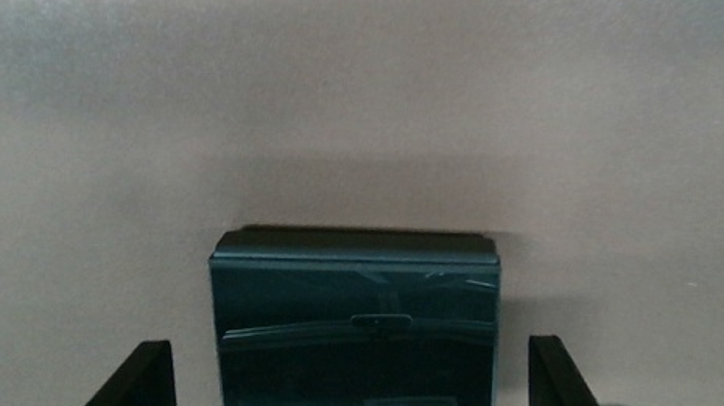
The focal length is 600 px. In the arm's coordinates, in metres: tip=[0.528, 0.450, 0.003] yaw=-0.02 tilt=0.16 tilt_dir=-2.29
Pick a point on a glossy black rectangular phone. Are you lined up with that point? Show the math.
Glossy black rectangular phone: pixel (355, 369)
Going straight down, the gripper lands at: (351, 349)
Gap right in the image ~ 0.004 m
Gap up in the image ~ 0.005 m, ignoring height (the point only appears below the landing spot because of the viewpoint)
Image right, in the arm's axes = (cos(yaw), sin(yaw)) = (cos(-0.02), sin(-0.02)) = (1.000, -0.020)
Image up, in the arm's axes = (-sin(yaw), cos(yaw)) = (0.020, 1.000)
Move = gap right * image right + gap up * image up = 0.004 * (1.000, -0.020) + 0.005 * (0.020, 1.000) = (0.004, 0.005) m
Target = tip + move = (0.528, 0.450) + (0.004, 0.005) = (0.532, 0.455) m
Length of the move = sqrt(0.004**2 + 0.005**2) = 0.006 m
Lined up (within 0.02 m)? 0.006 < 0.02, so yes
